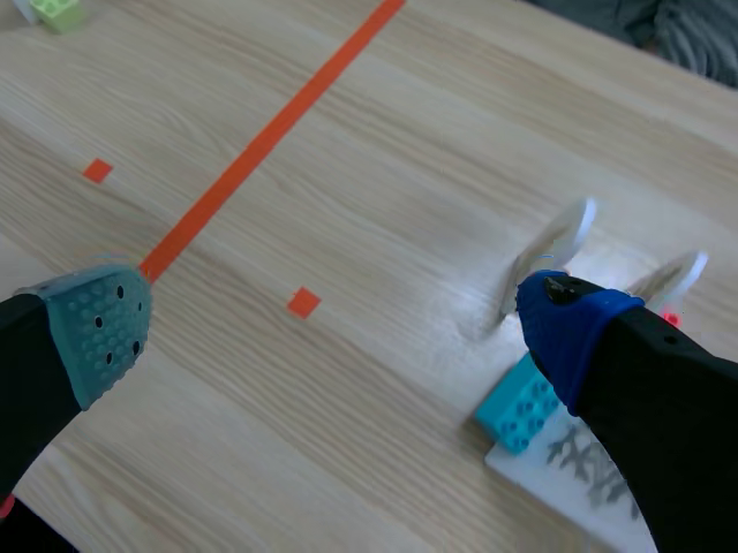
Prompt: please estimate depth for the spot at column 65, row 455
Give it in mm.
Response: 300 mm

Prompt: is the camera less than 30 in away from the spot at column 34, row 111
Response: yes

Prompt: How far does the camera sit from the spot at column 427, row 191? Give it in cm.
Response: 38.3 cm

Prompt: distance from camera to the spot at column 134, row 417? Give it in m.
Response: 0.310 m

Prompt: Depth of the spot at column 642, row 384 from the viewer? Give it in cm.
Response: 7.4 cm

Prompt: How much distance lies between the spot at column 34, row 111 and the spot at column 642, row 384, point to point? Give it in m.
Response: 0.517 m

